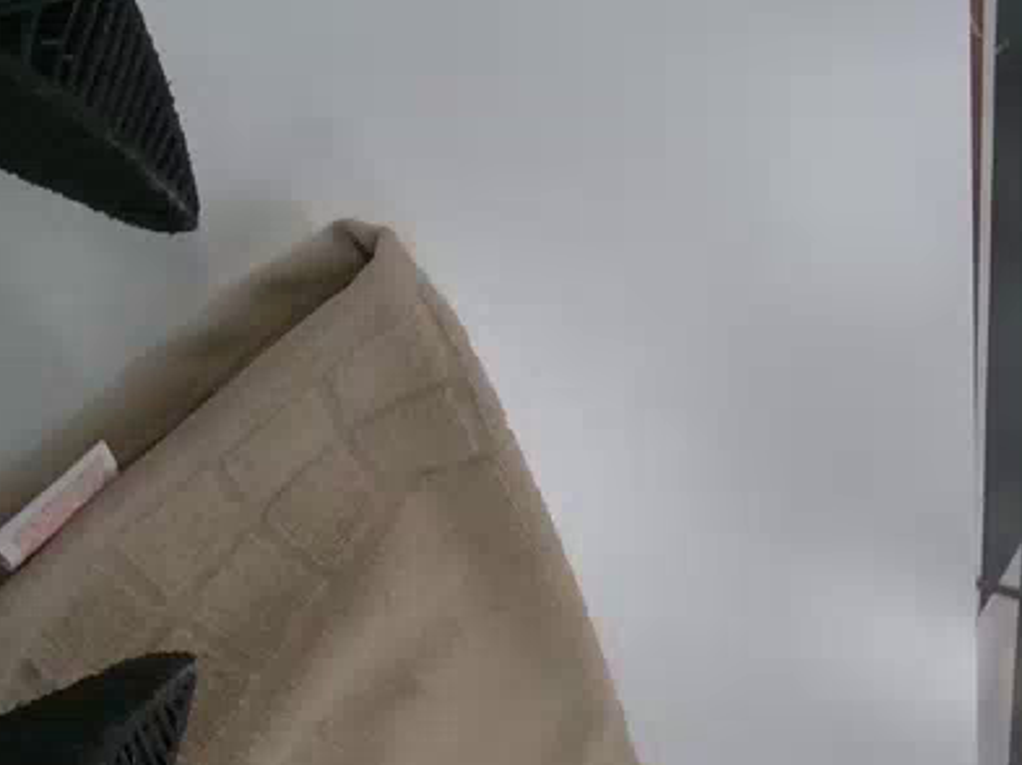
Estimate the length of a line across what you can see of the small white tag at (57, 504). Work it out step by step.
Real span ≈ 3.0 cm
Opposite edges: (0, 556), (113, 456)
Span in pixels = √((113 - 0)² + (556 - 456)²) = 151 px
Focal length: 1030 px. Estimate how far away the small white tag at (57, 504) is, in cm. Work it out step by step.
Distance from the camera = focal length · real span / span in pixels = 1030 · 3.0 / 151 = 20.5 cm
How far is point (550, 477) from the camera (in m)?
0.35
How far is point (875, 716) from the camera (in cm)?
65.8
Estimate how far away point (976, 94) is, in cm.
295.1
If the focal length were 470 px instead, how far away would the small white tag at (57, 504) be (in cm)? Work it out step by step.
Distance from the camera = focal length · real span / span in pixels = 470 · 3.0 / 151 = 9.3 cm
